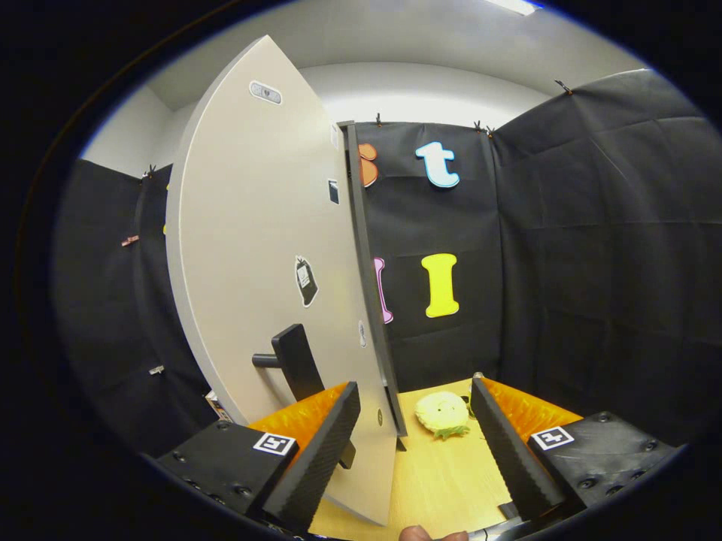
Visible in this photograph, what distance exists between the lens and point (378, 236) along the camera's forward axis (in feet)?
3.458

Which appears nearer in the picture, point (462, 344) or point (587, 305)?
point (587, 305)

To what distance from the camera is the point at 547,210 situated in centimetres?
76.0

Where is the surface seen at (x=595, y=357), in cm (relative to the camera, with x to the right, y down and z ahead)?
(81.7, 36.1, 52.5)

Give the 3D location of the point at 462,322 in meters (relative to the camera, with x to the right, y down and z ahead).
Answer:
(0.473, 0.284, 1.065)

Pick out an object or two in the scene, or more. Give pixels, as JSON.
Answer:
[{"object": "wooden tabletop", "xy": [436, 481]}, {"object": "shoe cabinet door", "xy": [256, 248]}]

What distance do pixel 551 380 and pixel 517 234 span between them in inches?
31.77

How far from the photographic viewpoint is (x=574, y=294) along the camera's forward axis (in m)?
0.659

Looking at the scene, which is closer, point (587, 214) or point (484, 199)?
point (587, 214)

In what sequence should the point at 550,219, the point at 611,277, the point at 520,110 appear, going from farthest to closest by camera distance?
1. the point at 520,110
2. the point at 550,219
3. the point at 611,277

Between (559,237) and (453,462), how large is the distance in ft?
3.258

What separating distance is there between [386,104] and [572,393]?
1.846m

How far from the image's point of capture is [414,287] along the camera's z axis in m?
1.061

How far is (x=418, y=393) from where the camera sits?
89.0 centimetres

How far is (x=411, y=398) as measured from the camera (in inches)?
34.06

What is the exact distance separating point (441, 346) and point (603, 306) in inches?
29.65

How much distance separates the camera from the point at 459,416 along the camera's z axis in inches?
23.59

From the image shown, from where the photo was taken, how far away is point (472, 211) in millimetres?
1044
